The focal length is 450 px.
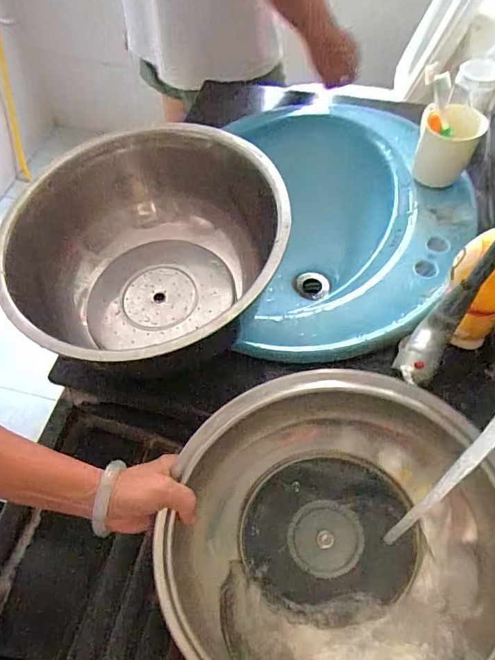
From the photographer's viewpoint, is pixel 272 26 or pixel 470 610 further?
pixel 272 26

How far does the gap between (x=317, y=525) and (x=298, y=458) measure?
0.072 meters

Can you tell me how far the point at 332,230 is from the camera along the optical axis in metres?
0.841

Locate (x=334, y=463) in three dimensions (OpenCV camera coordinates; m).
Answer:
(0.083, 0.132, 0.421)

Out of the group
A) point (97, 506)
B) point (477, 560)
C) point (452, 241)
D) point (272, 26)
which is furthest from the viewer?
point (272, 26)

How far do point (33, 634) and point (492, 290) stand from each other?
609 mm

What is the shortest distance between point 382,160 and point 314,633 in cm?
72.1

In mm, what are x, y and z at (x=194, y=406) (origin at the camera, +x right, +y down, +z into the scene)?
(-71, 106, 569)

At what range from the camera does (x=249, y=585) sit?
394 mm

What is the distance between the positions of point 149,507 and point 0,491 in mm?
126

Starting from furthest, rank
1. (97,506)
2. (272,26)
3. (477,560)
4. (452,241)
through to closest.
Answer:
(272,26) > (452,241) > (477,560) > (97,506)

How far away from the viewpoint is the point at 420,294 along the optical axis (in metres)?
0.617

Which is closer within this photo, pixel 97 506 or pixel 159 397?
pixel 97 506

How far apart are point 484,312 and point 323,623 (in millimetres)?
367

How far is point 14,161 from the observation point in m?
2.101

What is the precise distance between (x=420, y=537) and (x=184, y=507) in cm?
22.0

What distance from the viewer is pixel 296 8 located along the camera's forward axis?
0.898 metres

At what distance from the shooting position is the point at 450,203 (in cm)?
71.7

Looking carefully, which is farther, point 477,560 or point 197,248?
point 197,248

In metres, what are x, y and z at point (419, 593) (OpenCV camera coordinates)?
(0.156, 0.243, 0.386)

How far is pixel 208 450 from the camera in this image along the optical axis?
1.301 feet

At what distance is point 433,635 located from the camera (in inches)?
14.33

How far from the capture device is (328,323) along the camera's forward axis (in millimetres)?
589
